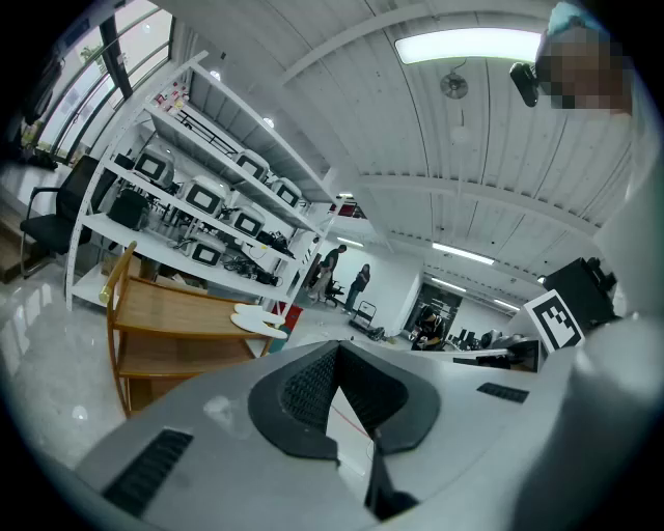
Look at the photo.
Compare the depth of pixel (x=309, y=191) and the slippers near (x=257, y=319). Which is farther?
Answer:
Pixel (x=309, y=191)
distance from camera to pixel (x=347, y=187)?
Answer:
~2.48 m
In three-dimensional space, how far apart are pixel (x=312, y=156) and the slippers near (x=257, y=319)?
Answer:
~2.66 m
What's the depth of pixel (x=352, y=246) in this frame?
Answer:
~5.80 m
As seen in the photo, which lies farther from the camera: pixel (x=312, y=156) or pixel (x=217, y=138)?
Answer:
Pixel (x=312, y=156)
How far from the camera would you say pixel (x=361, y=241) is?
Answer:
~5.62 m
